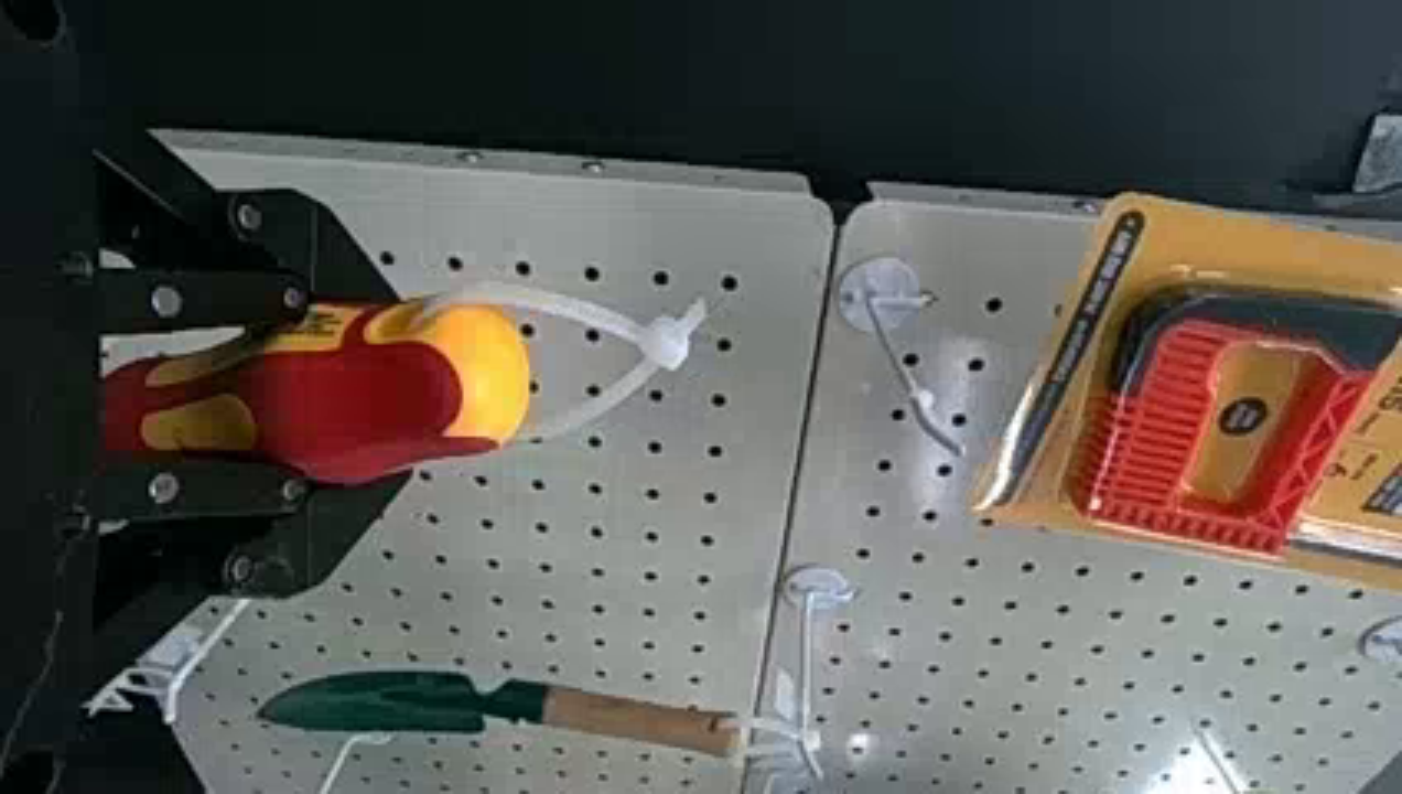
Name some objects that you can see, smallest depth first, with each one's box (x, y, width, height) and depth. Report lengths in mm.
1. red tool in packaging: [1068, 288, 334, 264], 232 mm
2. white pegboard hook: [837, 258, 129, 199], 299 mm
3. green garden trowel: [258, 672, 483, 86], 319 mm

